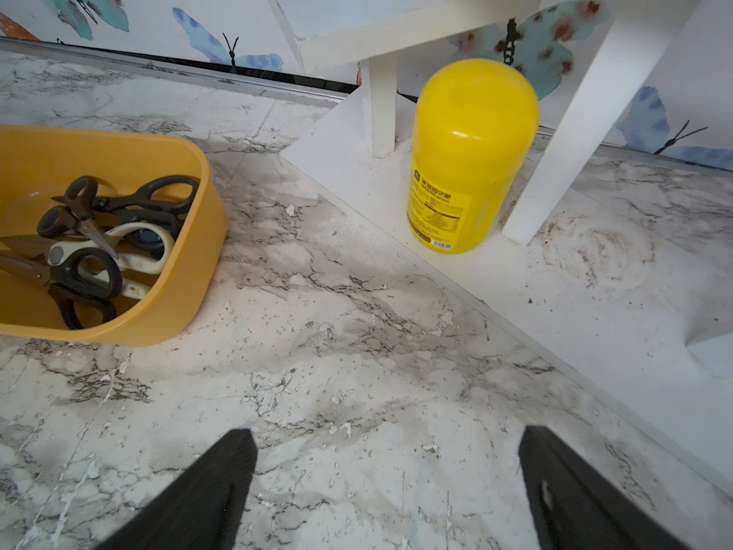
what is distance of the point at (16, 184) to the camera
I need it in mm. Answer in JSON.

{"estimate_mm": 310}

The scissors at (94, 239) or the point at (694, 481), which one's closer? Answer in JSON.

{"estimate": "point at (694, 481)"}

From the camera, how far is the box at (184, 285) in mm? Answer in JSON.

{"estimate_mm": 229}

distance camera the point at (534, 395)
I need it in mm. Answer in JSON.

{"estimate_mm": 227}

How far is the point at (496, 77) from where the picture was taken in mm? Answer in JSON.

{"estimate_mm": 172}

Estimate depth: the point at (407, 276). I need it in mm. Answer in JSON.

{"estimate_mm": 273}

